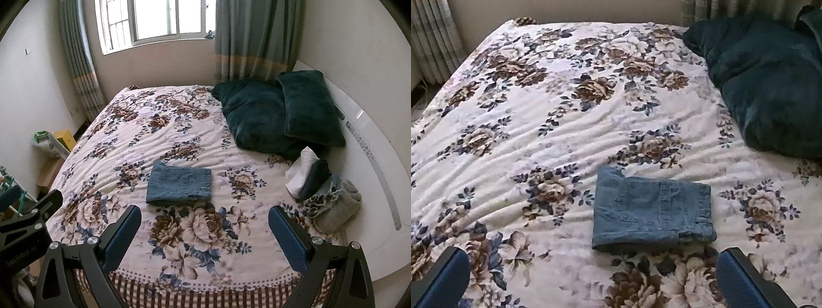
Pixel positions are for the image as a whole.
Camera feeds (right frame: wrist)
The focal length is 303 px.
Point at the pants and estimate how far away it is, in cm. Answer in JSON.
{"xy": [653, 210], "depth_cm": 72.8}
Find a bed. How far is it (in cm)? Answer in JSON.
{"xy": [540, 132], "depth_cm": 98.1}
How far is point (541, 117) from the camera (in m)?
1.034
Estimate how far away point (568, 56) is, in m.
1.308
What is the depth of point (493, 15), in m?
1.828
